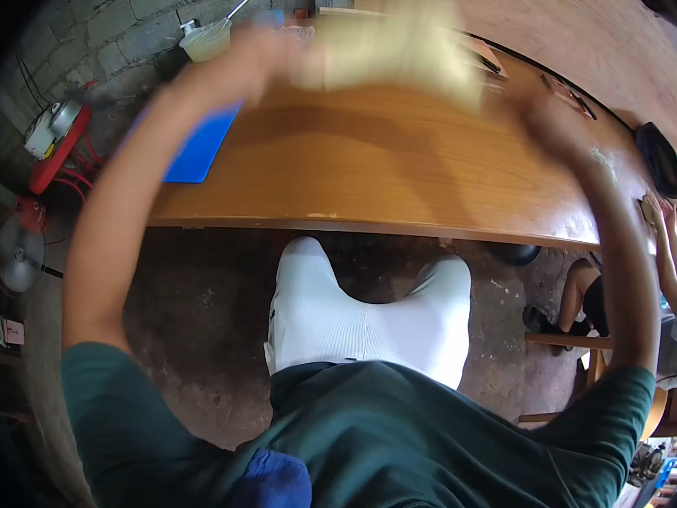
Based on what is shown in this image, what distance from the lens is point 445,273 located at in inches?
24.28

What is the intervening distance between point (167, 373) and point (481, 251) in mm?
1784

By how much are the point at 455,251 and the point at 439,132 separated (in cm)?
88.5

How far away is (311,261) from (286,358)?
261 millimetres

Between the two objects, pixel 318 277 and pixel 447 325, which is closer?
pixel 447 325

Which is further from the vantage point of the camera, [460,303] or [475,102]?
[460,303]

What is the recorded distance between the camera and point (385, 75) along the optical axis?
10.76 inches

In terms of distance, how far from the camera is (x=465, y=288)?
24.19 inches

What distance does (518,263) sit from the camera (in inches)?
45.93

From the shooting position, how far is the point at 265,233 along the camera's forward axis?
43.49 inches

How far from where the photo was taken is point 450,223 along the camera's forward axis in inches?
15.98

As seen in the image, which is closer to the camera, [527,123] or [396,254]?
[527,123]

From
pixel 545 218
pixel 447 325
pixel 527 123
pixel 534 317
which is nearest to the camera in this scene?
pixel 527 123

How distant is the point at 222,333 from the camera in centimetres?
109.3

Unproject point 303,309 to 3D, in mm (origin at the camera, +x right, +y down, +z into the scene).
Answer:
(-80, 124, 572)

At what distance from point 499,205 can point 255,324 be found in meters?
1.018

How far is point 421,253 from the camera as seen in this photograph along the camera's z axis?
1201 millimetres

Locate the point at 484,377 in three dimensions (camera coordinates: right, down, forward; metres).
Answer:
(0.699, 0.603, 1.013)

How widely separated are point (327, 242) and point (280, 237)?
20.7 centimetres

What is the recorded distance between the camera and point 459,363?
0.551 m

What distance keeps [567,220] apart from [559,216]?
32 mm

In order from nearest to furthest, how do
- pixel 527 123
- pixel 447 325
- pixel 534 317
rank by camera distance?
pixel 527 123
pixel 447 325
pixel 534 317

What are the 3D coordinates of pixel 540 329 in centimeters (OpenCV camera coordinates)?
(107.5, 40.6, 104.2)
